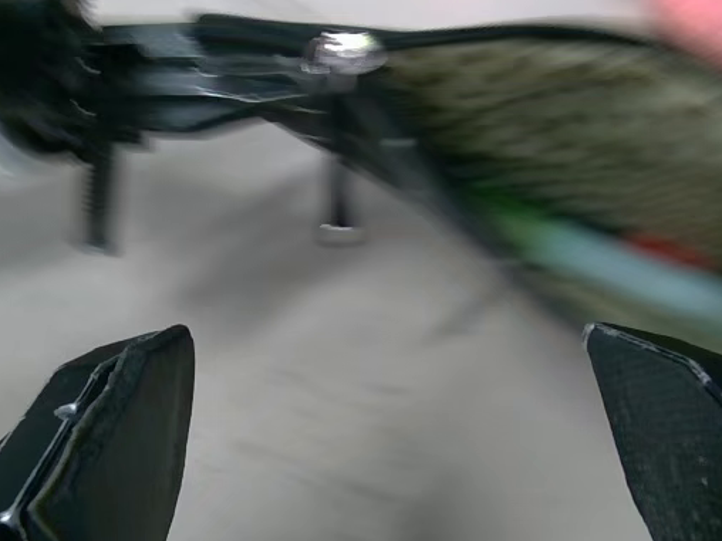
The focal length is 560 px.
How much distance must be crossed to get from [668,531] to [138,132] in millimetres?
176

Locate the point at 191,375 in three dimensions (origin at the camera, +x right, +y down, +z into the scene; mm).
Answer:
(-30, 19, 96)

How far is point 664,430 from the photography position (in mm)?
79

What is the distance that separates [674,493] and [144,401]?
0.073 m

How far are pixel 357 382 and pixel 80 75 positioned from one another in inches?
5.68

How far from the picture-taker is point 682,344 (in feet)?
0.268

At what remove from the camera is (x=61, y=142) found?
0.592 feet

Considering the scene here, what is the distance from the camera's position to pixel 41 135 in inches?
6.88

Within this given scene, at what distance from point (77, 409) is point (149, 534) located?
0.072 feet

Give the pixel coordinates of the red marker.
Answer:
[661,247]

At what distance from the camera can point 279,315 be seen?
0.771 feet

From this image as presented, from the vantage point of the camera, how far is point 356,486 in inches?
7.43

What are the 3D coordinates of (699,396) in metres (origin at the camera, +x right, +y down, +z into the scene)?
(0.043, 0.016, 0.072)

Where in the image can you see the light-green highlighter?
(545,244)

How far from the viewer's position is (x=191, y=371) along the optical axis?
96 mm

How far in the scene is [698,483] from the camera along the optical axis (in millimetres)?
72
